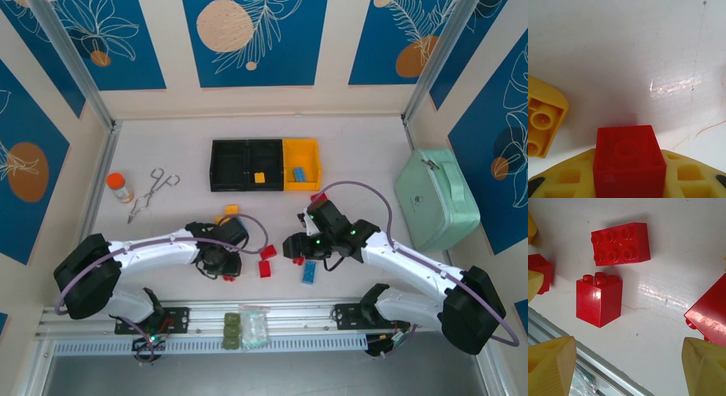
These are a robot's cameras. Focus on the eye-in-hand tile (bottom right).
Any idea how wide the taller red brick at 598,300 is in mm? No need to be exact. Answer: 43
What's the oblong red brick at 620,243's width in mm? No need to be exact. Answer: 31
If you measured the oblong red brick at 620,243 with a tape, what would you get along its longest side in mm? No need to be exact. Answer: 51
